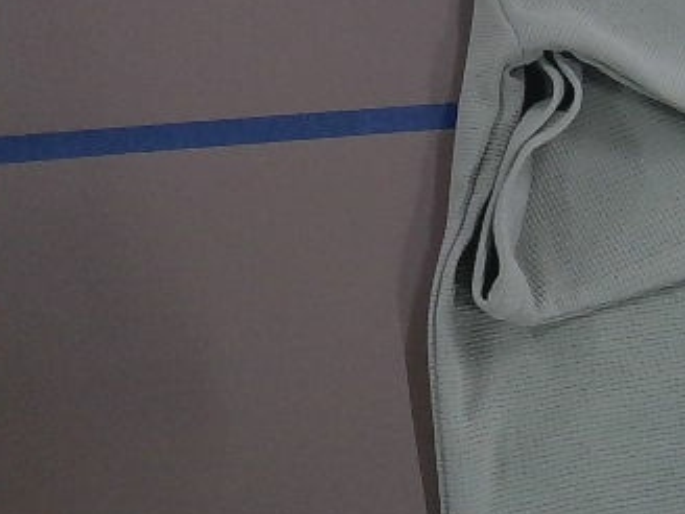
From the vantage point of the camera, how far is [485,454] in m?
0.326

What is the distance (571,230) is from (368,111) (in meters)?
0.085

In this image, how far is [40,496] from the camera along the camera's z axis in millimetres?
326

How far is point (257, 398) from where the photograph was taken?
332mm

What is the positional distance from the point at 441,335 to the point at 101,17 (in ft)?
0.555

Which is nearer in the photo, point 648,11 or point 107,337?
point 107,337

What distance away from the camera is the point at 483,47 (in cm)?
35.9

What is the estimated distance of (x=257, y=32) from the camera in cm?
36.1

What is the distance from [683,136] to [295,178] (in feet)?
0.476

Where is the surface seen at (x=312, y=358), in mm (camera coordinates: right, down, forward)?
(-10, 34, 335)

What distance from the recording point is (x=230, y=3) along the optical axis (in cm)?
36.3

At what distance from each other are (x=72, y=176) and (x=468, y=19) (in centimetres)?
15.5

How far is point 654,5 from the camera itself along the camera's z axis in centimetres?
36.2

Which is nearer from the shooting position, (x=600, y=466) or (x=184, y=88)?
(x=600, y=466)

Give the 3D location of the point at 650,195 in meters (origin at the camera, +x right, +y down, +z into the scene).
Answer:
(0.113, -0.022, 0.346)

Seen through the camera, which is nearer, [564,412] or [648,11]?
[564,412]

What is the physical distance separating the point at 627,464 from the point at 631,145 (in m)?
0.116

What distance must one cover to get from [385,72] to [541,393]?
130mm

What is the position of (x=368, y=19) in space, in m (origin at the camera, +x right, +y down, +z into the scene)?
(0.010, -0.089, 0.362)

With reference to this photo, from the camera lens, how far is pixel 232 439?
329mm

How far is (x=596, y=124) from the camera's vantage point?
353 millimetres
